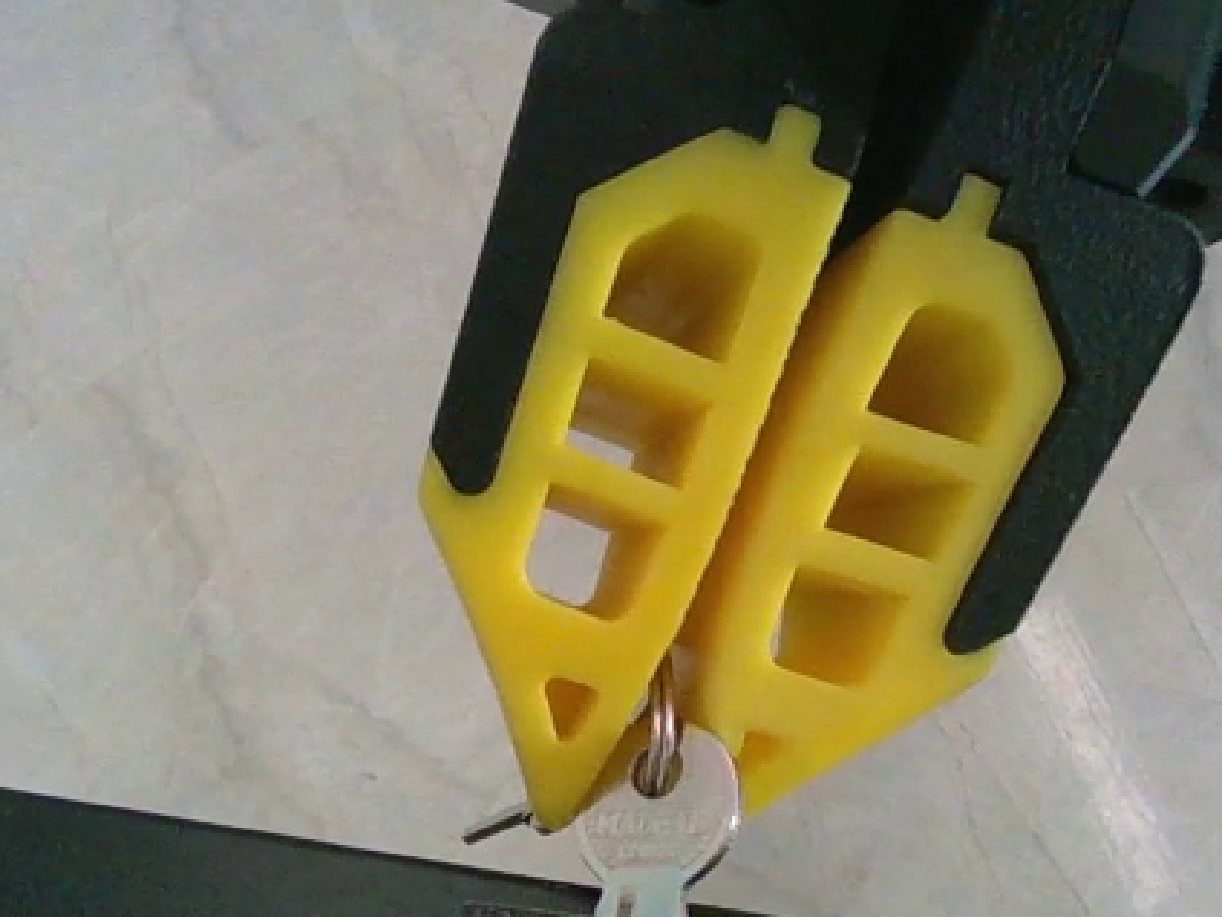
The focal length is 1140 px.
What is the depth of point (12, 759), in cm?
31.2
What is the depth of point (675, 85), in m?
0.084
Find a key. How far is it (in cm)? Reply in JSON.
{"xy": [647, 846], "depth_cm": 10.2}
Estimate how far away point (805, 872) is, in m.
0.286
